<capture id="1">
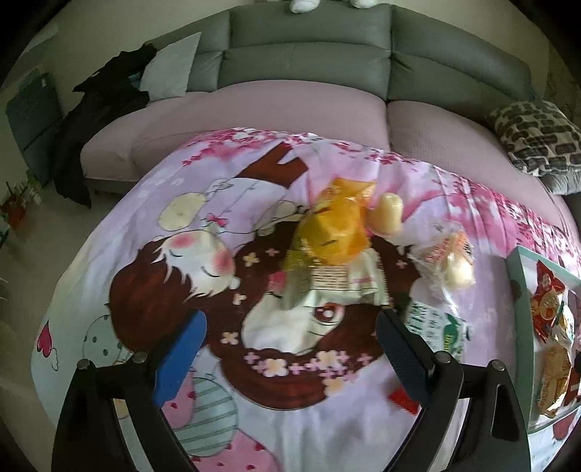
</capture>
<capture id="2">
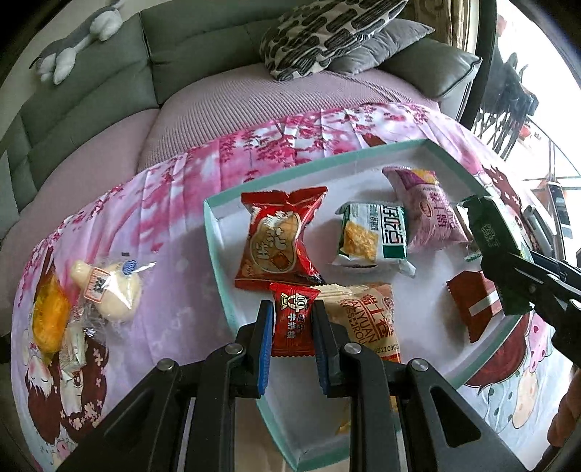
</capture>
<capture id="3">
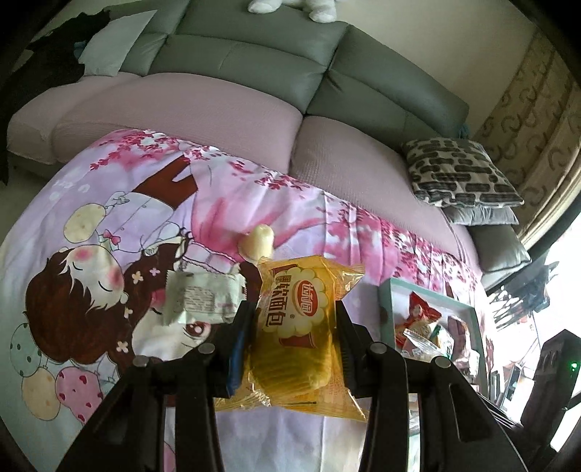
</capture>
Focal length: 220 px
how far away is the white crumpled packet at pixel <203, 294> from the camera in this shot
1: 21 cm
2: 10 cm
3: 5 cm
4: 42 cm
1

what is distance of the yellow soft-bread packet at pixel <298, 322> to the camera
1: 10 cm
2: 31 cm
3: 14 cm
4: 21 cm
1

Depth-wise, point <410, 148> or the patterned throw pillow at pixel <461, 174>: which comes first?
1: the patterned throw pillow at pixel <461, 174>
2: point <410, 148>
1

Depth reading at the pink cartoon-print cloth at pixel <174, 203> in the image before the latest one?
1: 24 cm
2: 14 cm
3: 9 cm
1

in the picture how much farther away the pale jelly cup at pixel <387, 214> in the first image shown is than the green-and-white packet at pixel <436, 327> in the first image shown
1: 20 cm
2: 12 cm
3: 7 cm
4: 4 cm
3

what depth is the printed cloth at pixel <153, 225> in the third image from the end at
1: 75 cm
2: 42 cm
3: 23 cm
3

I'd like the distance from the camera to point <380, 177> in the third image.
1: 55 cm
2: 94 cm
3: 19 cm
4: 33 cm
1

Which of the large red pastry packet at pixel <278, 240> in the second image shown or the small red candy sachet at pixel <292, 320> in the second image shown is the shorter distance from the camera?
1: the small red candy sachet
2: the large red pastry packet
1

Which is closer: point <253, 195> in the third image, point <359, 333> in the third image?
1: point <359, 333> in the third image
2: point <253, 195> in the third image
1

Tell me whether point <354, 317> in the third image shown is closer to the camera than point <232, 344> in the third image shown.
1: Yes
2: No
2

